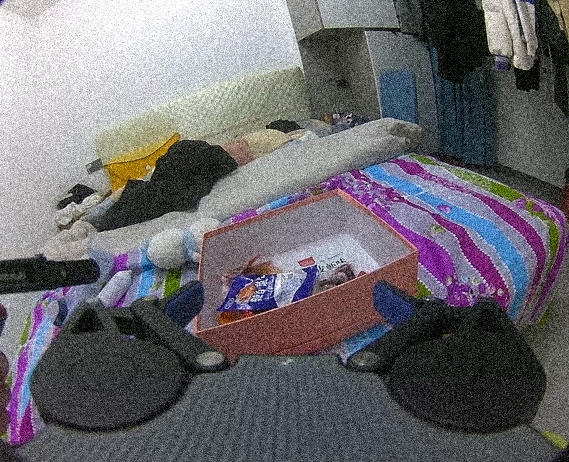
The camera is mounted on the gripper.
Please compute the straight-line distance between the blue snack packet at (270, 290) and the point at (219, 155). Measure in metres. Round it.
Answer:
0.8
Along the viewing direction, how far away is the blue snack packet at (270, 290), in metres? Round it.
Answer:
0.5
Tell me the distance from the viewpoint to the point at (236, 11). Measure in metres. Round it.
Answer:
1.7
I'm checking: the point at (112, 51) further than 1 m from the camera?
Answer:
yes
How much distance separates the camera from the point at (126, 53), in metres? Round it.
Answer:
1.5
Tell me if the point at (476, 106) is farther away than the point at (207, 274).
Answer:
yes
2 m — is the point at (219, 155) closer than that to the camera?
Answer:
yes
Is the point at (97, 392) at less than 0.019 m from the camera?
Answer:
no
